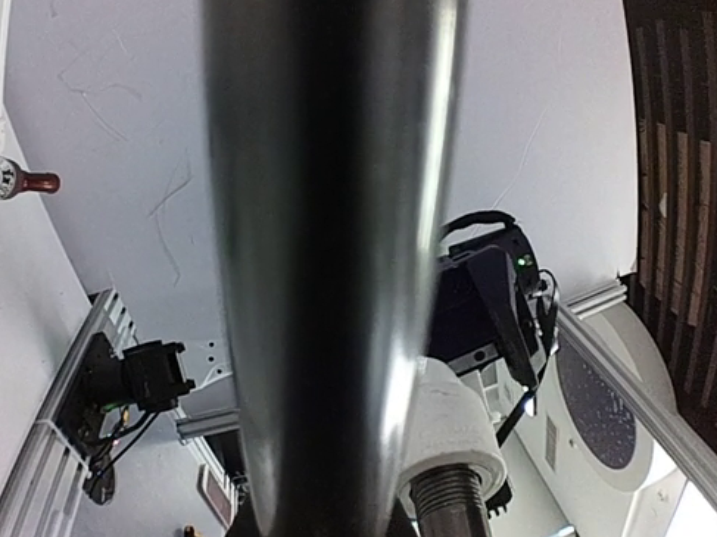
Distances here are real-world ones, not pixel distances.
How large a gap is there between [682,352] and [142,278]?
2.757 metres

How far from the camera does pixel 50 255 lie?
2.004ft

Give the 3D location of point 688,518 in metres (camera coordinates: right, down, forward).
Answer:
(2.343, 1.808, 2.748)

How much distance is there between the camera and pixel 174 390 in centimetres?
57.0

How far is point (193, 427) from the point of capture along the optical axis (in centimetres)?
86.9

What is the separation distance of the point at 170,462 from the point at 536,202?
764 mm

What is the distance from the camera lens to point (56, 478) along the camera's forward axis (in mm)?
459

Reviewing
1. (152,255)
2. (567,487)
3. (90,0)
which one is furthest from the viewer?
(567,487)

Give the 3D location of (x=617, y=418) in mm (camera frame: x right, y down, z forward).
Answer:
(1689, 998, 2893)

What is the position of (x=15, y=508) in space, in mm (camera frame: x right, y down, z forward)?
(-327, 244, 373)

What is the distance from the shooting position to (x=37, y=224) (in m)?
0.594

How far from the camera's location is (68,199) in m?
0.654

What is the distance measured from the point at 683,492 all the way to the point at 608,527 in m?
1.258

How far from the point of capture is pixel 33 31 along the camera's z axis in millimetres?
534

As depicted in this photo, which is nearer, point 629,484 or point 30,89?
point 30,89

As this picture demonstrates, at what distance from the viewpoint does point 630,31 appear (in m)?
1.978

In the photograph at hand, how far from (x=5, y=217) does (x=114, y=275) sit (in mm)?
232

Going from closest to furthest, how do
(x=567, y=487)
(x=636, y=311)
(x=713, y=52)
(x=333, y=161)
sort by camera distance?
1. (x=333, y=161)
2. (x=713, y=52)
3. (x=636, y=311)
4. (x=567, y=487)

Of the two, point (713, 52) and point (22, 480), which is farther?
point (713, 52)

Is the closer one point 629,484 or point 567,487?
point 629,484

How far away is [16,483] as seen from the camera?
15.62 inches

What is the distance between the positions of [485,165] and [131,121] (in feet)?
1.739
